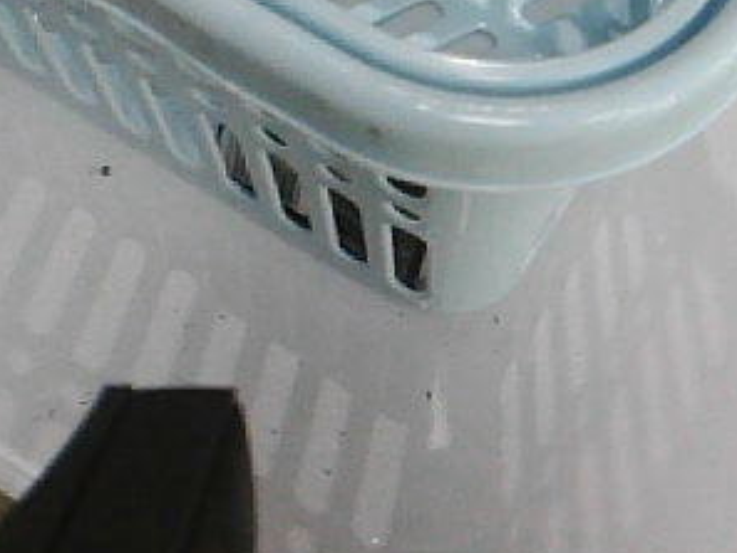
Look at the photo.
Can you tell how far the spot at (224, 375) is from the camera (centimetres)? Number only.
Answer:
37.6
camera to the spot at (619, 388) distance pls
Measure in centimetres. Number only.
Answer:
37.4
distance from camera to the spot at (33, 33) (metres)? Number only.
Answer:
0.351
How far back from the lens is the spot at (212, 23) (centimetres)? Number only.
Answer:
20.8
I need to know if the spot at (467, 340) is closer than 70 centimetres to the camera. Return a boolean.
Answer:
True
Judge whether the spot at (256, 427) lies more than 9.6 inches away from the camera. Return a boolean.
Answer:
True
